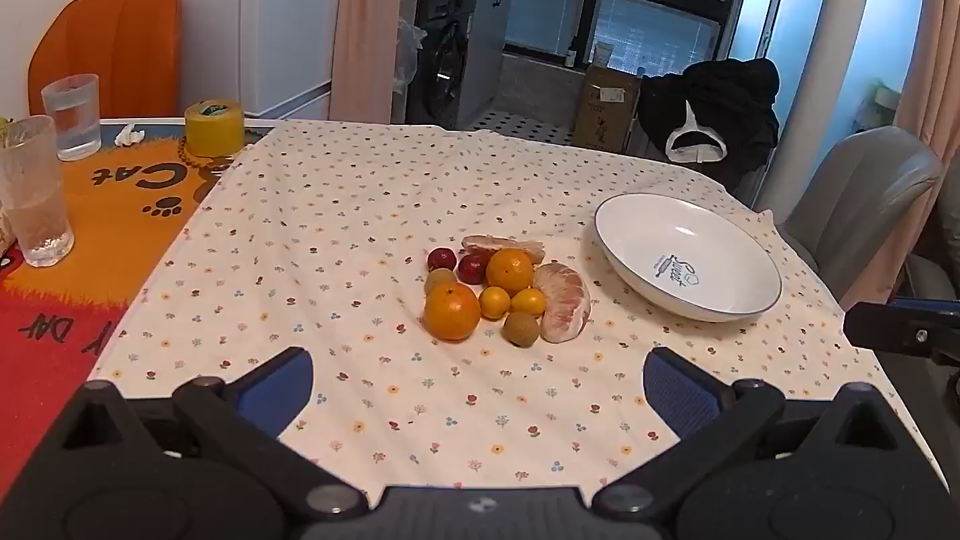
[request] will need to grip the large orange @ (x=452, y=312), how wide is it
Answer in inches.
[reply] 1.7 inches
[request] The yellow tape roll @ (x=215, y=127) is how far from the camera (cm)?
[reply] 54.2 centimeters
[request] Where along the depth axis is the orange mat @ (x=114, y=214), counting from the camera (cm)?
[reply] 42.6 centimeters
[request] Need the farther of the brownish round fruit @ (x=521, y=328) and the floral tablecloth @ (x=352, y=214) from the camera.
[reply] the floral tablecloth
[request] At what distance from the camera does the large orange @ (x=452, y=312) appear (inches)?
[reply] 14.1 inches
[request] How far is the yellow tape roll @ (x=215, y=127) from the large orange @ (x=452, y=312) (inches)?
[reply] 15.7 inches
